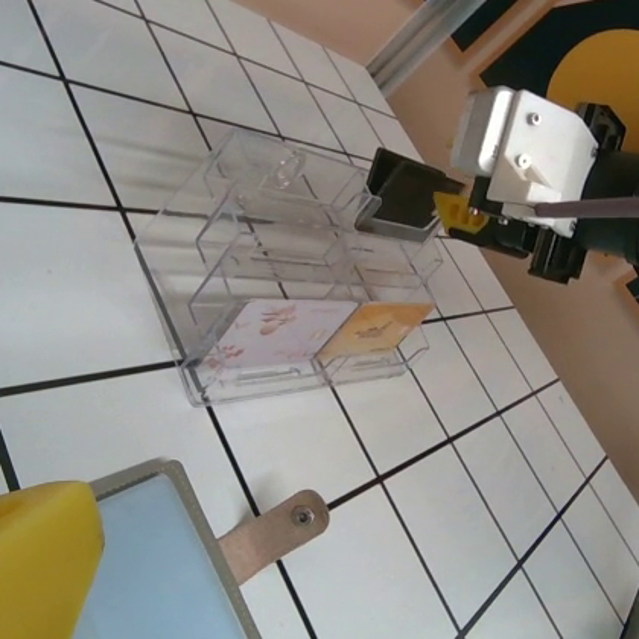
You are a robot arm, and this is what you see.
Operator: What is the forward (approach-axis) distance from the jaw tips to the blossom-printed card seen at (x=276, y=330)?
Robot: 8.5 in
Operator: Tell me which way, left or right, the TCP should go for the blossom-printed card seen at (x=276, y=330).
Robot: left
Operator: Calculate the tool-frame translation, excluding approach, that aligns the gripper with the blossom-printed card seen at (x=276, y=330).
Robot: left by 2.5 in / down by 3.6 in
